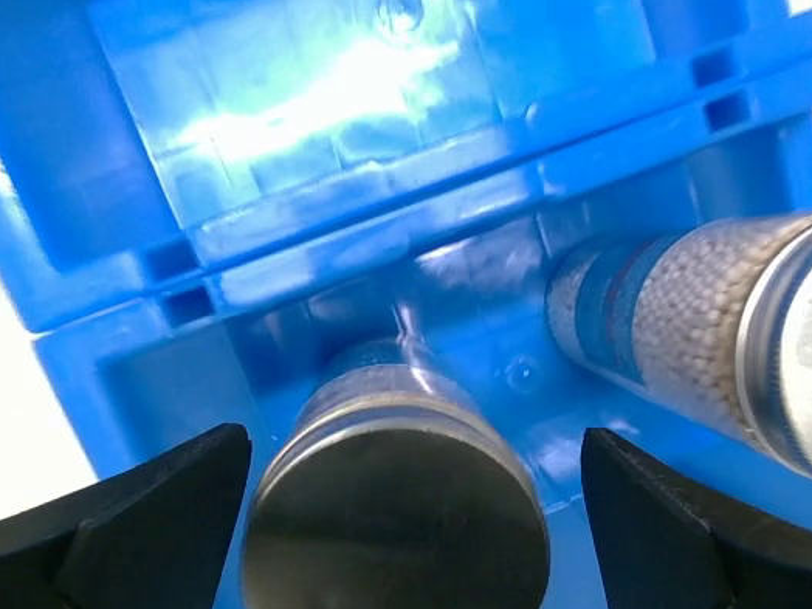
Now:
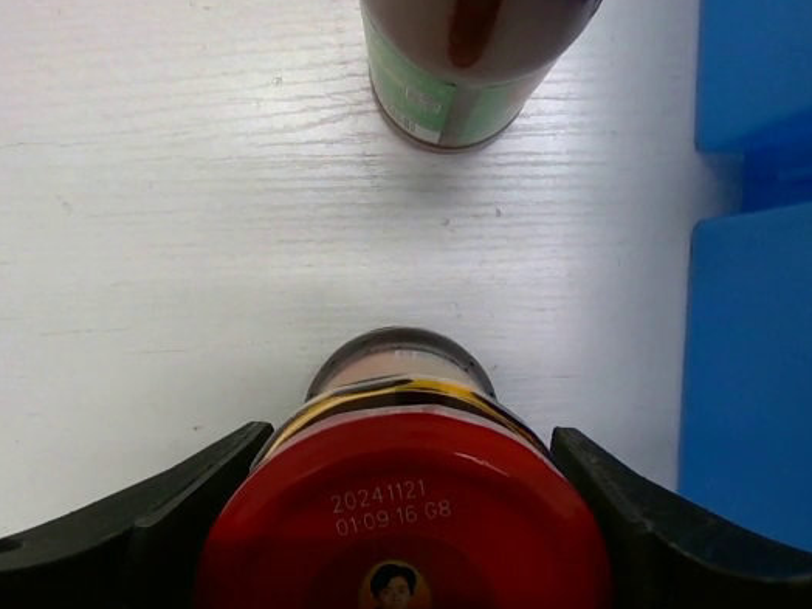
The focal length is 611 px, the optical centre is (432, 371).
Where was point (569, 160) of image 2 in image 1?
out of view
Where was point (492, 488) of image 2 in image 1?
moved
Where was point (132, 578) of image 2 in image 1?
on the gripper
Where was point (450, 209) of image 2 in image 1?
out of view
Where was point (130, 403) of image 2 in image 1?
out of view
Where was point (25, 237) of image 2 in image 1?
out of view
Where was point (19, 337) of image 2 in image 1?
out of view
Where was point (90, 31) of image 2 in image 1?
out of view
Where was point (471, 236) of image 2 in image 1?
out of view
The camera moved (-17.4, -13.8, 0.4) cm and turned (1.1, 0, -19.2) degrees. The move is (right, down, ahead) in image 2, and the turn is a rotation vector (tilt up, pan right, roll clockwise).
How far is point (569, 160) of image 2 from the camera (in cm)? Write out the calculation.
Same point in image 1: out of view, so can't triangulate
Depth by eye ≈ 21.5 cm
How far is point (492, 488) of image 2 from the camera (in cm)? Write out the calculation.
Same point in image 1: it moved, so can't triangulate
Depth by eye ≈ 8.7 cm
